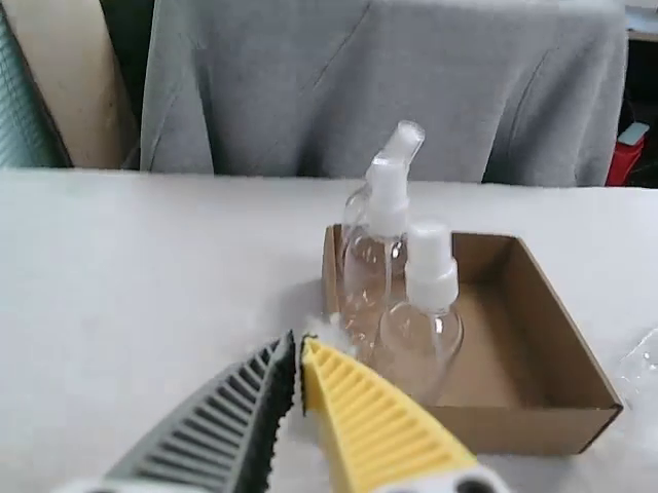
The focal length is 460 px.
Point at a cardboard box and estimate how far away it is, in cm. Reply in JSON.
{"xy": [528, 390], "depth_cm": 30.3}
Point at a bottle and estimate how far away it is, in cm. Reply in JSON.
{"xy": [401, 149], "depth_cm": 26.6}
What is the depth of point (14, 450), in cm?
24.3
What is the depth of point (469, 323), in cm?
34.5
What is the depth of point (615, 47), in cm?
47.5
